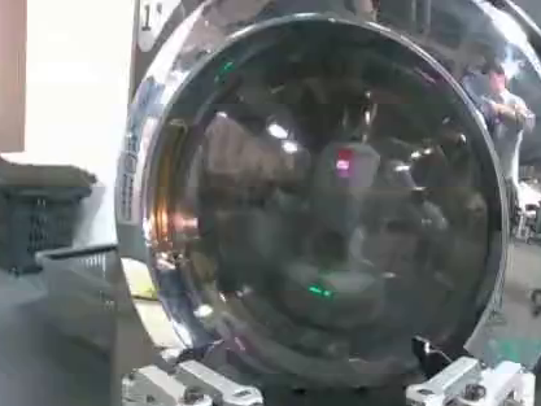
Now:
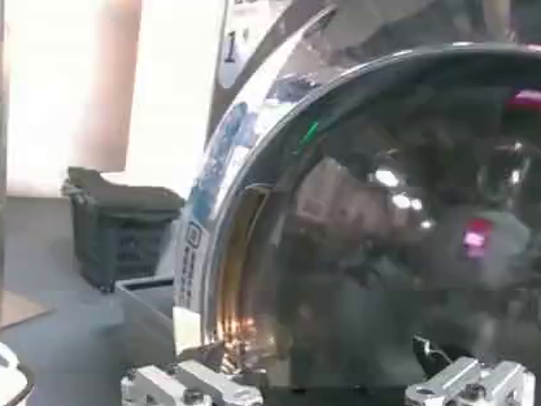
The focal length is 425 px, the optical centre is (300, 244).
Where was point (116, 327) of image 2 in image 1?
[37, 302]
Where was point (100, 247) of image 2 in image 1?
[8, 227]
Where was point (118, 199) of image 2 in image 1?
[23, 177]
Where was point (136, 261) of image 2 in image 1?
[48, 240]
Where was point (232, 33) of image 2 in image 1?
[147, 6]
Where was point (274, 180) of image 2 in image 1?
[190, 118]
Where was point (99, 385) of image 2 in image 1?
[27, 352]
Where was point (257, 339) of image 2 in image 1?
[185, 246]
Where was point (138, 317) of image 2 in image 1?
[62, 284]
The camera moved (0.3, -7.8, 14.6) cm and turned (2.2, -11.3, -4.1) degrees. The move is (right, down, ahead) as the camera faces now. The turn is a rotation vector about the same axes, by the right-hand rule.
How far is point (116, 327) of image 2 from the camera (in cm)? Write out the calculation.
Match in image 1: (37, 302)
Lens distortion: small
Without the rotation = (37, 302) rotated by (-2.2, 11.3, 4.1) degrees = (137, 298)
Shift in y = 298 − 327 = -29 px
Pixels from centre = 298 − 244 = 54 px
Depth = (focal length × move down − pixels from centre × move ahead) / shift = (425 × (-7.8) − 54 × 14.6) / (-29) = (-3315 − 788.4) / (-29) = -4103.4 / (-29) = 141.5 cm
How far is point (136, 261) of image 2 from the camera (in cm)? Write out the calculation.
Match in image 1: (48, 240)
Lens distortion: small
Without the rotation = (48, 240) rotated by (-2.2, 11.3, 4.1) degrees = (151, 242)
Shift in y = 242 − 261 = -19 px
Pixels from centre = 242 − 244 = -2 px
Depth = (focal length × move down − pixels from centre × move ahead) / shift = (425 × (-7.8) − (-2) × 14.6) / (-19) = (-3315 − (-29.2)) / (-19) = -3285.8 / (-19) = 172.9 cm
